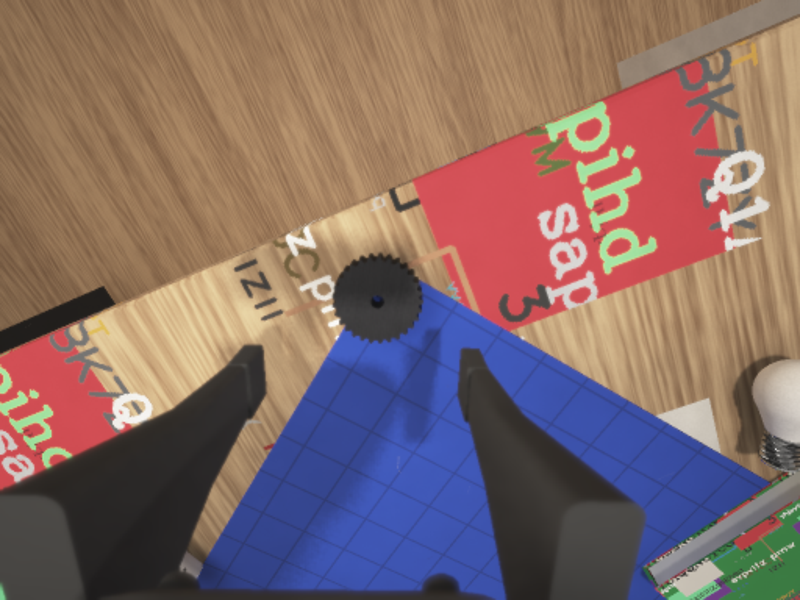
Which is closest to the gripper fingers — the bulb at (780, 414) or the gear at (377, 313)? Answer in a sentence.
Out of the bulb at (780, 414) and the gear at (377, 313), the TCP is closer to the gear.

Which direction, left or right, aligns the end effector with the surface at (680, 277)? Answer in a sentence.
Compared with the jaws, the surface at (680, 277) is off to the right.

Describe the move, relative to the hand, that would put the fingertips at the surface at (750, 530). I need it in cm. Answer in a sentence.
Using the gripper's own axes, the move from the fingertips to the surface at (750, 530) is 19.7 centimeters to the right, 11.5 centimeters down and 4.5 centimeters forward.

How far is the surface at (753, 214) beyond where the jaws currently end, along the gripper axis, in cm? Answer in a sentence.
Only counting the approach direction, the surface at (753, 214) is forward of the fingertip plane by 5.7 centimeters.

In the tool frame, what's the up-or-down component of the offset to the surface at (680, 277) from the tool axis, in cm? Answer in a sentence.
The gripper's vertical error to the surface at (680, 277), expressed in its own frame, is 1.8 centimeters up.

